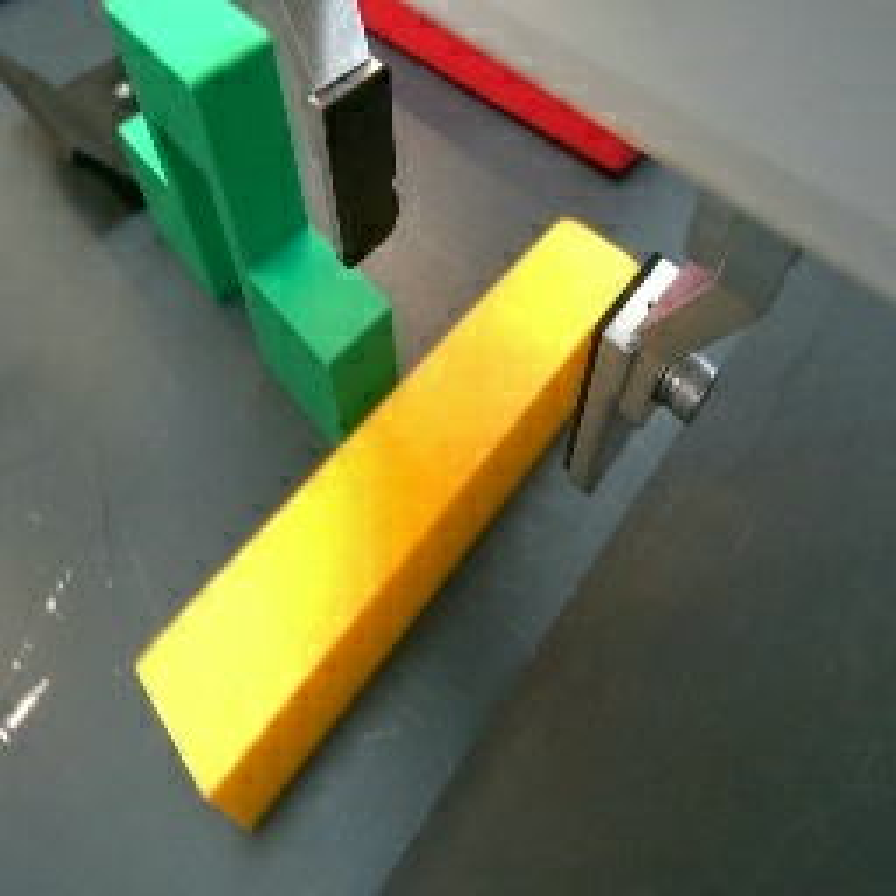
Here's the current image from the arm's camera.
the yellow bar width across: 50 mm
farther of the yellow bar and the adjacent green block at [211, 155]: the adjacent green block
